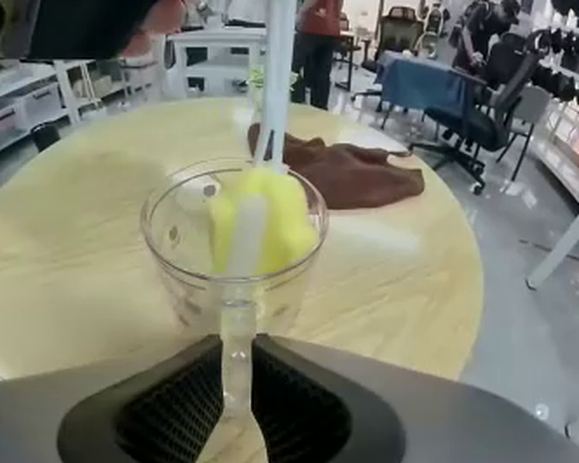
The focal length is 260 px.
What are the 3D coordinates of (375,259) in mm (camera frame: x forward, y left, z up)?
(227, -74, -24)

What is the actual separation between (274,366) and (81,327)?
0.148 metres

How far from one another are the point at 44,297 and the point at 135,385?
0.165m

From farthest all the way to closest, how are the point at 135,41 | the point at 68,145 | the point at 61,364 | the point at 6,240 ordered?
the point at 68,145 → the point at 6,240 → the point at 61,364 → the point at 135,41

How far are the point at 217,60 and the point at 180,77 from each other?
0.272 metres

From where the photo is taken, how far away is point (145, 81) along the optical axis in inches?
107.23

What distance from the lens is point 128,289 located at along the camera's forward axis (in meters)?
0.174

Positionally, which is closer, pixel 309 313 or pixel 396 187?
pixel 309 313

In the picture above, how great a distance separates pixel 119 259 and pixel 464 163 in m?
2.210

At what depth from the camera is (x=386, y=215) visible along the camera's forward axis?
0.271m

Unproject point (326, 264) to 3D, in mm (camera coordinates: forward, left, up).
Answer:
(217, -31, -27)

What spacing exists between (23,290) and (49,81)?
9.321ft

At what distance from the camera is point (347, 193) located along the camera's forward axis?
0.897 ft

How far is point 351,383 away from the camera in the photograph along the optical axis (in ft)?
0.247

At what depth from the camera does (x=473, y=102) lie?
1515 mm

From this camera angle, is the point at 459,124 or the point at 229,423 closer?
the point at 229,423

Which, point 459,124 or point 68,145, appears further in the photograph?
point 459,124

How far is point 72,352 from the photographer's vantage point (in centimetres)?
13.2

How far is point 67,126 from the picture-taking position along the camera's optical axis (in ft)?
6.226

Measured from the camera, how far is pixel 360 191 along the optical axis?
27.7 centimetres

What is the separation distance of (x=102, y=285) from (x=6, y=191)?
0.781 ft

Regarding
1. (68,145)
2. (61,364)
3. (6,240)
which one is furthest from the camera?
(68,145)

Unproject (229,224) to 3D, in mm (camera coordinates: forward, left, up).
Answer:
(109, 25, 3)
